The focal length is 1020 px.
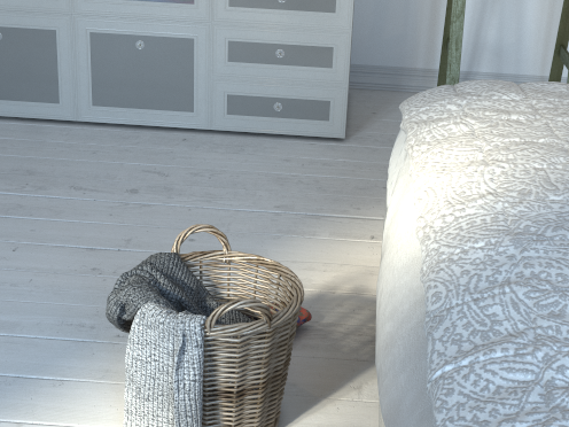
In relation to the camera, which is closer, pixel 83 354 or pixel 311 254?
pixel 83 354

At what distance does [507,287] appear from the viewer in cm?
127

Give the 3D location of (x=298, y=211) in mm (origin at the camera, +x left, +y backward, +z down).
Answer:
(-42, -2977, -5)

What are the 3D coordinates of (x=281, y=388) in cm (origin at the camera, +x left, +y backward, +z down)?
(1, -195, 33)

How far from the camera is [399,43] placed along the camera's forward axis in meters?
4.17

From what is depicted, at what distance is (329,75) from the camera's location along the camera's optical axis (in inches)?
137

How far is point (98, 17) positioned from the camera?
3.47m

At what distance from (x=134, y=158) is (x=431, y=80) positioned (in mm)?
1442

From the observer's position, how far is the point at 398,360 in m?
1.34

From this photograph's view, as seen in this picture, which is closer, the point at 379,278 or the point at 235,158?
the point at 379,278

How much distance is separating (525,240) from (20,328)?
1325 millimetres

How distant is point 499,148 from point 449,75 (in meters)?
1.89

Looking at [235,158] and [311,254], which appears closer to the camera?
[311,254]

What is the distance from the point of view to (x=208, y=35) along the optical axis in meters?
3.46

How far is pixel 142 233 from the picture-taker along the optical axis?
2.80 meters

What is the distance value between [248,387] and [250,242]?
95 cm

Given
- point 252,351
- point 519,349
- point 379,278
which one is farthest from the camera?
point 252,351

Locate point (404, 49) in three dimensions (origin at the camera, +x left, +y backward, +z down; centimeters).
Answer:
(-50, -418, -68)

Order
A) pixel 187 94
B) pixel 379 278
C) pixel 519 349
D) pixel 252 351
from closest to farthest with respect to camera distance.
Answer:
pixel 519 349, pixel 379 278, pixel 252 351, pixel 187 94

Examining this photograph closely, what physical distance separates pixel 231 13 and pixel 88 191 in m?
0.82

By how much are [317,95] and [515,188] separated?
200 centimetres

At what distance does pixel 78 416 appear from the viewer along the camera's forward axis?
6.59 ft

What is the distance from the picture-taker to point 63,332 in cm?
230
